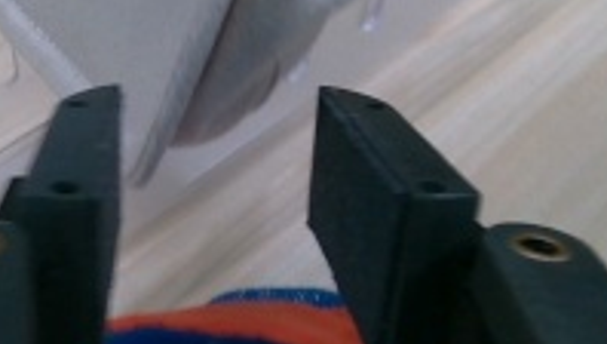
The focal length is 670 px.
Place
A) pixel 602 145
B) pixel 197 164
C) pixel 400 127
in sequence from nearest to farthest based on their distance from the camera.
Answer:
pixel 400 127
pixel 197 164
pixel 602 145

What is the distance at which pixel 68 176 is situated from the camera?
0.080 m

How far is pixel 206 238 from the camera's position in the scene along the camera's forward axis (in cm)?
22.7

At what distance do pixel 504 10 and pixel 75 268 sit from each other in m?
0.274

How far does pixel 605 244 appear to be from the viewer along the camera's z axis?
246mm

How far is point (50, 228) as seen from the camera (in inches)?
2.94

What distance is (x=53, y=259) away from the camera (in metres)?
0.075

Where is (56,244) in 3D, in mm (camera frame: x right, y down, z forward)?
(-29, 9, 75)

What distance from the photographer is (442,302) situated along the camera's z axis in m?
0.088

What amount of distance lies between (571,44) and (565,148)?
59 millimetres

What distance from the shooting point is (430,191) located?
84 mm

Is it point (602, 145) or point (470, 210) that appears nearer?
point (470, 210)

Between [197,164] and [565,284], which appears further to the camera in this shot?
[197,164]

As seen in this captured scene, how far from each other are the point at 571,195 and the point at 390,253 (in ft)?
0.622

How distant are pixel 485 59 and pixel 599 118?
4.7 centimetres

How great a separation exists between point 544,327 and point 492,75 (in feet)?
0.759

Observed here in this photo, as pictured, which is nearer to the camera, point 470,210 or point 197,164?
point 470,210

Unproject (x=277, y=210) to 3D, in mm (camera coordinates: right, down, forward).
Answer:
(-10, 13, 238)

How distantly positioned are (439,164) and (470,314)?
0.76 inches

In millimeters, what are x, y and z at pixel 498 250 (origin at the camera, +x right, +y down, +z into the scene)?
(21, 9, 81)

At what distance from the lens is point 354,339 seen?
158 mm

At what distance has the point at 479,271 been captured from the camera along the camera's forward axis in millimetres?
81

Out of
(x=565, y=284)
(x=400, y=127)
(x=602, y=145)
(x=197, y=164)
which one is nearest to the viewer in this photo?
(x=565, y=284)
